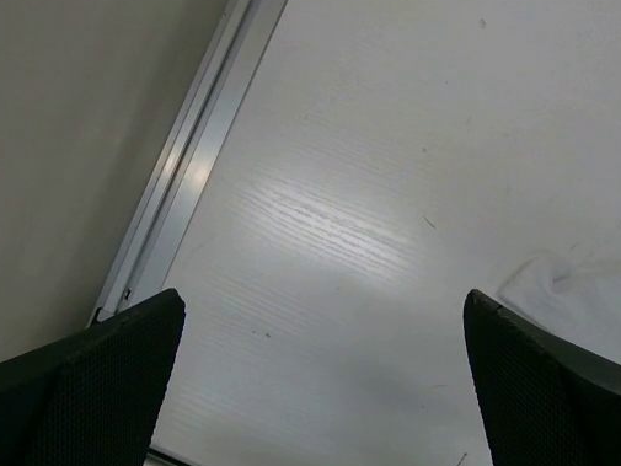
Determine whether point (158, 375) is positioned at a distance of less than 10 cm from the camera. (yes/no)
no
What's the distance from my viewpoint to point (419, 33)? (in cm) Just the number.
38.9
farther from camera: point (573, 386) or point (523, 74)?
point (523, 74)
